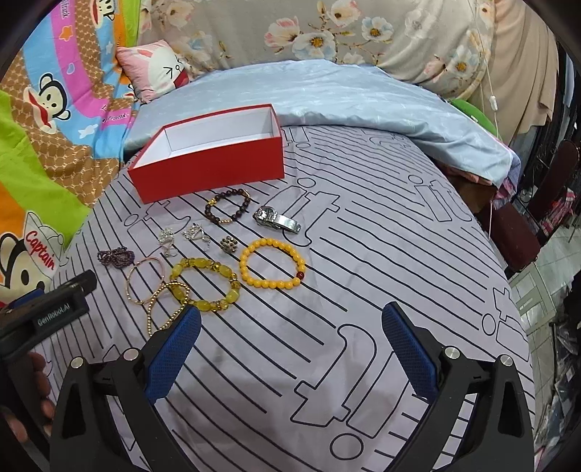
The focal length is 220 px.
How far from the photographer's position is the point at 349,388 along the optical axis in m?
0.14

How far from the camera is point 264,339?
17.7cm

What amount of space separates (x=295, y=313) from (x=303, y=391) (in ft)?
0.23

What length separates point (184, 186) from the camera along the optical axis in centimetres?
29.0

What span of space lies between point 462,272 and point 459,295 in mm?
34

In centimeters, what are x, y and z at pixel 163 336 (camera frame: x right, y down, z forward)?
(-5.3, 3.8, 7.7)

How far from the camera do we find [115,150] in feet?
1.30

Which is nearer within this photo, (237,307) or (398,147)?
(237,307)

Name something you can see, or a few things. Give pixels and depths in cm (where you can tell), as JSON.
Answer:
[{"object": "chunky yellow bracelet", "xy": [205, 283]}, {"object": "dark bead bracelet", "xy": [227, 209]}, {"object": "dark chair", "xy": [527, 232]}, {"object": "open red box", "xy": [211, 174], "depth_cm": 28.6}, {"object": "silver watch", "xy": [276, 218], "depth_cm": 24.5}, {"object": "light blue quilt", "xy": [345, 94], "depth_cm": 53.1}]

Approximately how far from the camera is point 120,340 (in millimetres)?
166

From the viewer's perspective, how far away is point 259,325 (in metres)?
0.18

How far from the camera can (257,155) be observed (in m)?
0.28

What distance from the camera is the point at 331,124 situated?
0.44m

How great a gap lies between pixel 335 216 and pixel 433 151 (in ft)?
1.31

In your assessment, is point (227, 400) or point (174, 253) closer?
point (227, 400)

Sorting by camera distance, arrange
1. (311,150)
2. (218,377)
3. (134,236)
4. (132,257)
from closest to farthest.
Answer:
(218,377)
(132,257)
(134,236)
(311,150)

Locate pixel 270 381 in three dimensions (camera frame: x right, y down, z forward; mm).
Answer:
(-17, 107, 152)

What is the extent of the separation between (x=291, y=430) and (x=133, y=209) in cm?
35.8
